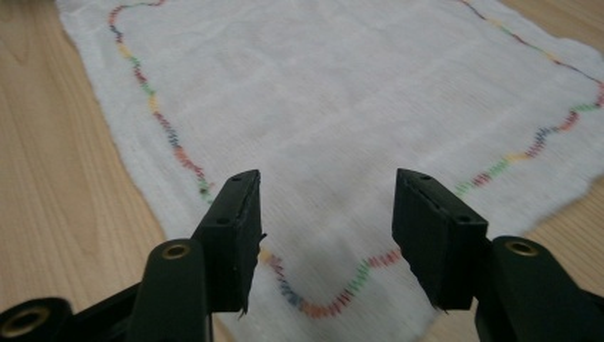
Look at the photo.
The direct distance between the surface at column 358, row 93 and the surface at column 74, row 252 works out to 0.161 m.
Ranking the surface at column 358, row 93 and the surface at column 74, row 252 by depth, the farther comes out as the surface at column 358, row 93.
The z-distance from the camera to the surface at column 267, row 57 is 0.194 m.
The segment joining the surface at column 413, row 147 and the surface at column 365, row 302 has a length of 0.083 m.
Seen from the camera, the surface at column 365, row 302 lies at a depth of 0.125 m.
Out of the surface at column 413, row 147 and the surface at column 467, row 312, closest to the camera is the surface at column 467, row 312.
Taking depth into account, the surface at column 144, row 137 and the surface at column 267, row 57 are 0.087 m apart.
